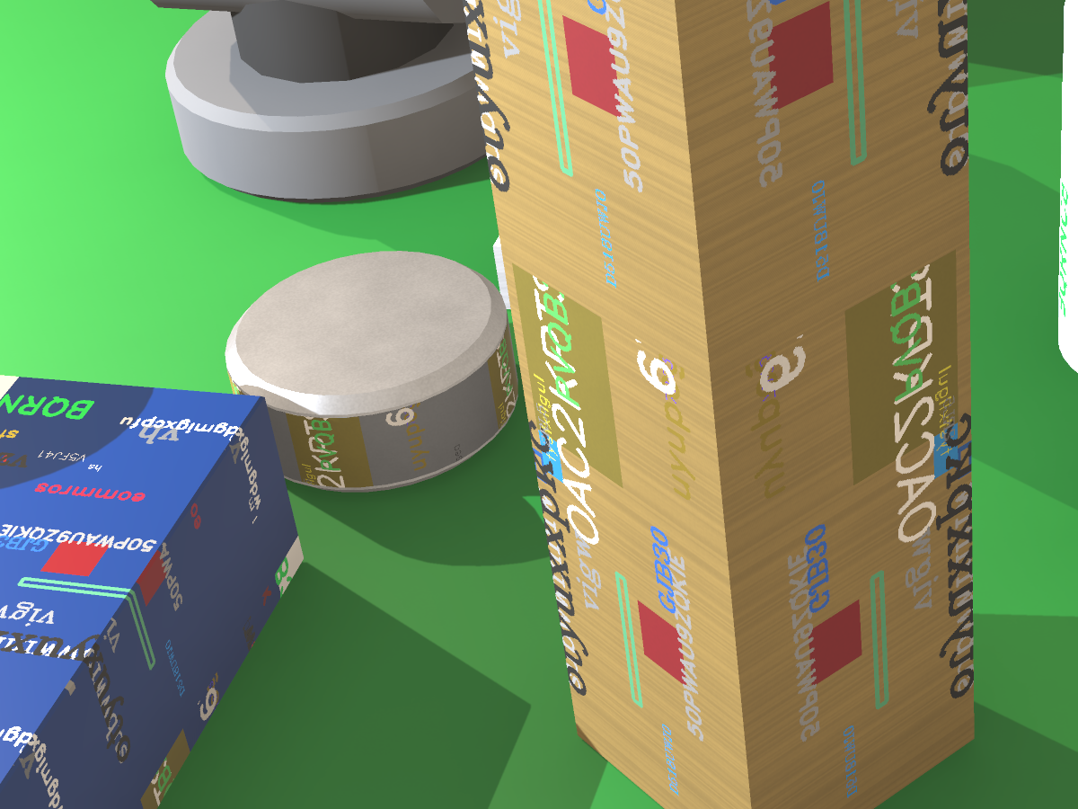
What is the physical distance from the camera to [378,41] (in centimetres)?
76.7

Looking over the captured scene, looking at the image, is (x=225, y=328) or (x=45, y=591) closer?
(x=45, y=591)

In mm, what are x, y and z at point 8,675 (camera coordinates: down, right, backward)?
(62, -122, -493)

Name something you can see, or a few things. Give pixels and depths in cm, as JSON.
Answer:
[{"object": "can", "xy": [377, 368], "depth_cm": 61.8}]

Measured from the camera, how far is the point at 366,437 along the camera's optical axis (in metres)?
0.613

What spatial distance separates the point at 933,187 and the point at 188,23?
0.553 m

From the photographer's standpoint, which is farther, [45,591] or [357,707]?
[357,707]

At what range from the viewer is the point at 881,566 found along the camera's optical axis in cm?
46.5

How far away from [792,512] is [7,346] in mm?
365

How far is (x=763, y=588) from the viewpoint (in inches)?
17.45

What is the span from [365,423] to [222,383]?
92mm

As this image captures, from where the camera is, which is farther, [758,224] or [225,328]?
[225,328]

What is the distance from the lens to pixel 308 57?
0.768 meters

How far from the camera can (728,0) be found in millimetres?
369

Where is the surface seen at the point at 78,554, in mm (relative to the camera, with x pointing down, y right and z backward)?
(37, -113, -527)

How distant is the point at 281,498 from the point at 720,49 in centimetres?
25.5

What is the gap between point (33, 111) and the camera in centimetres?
86.3

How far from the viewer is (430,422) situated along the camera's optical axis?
616mm
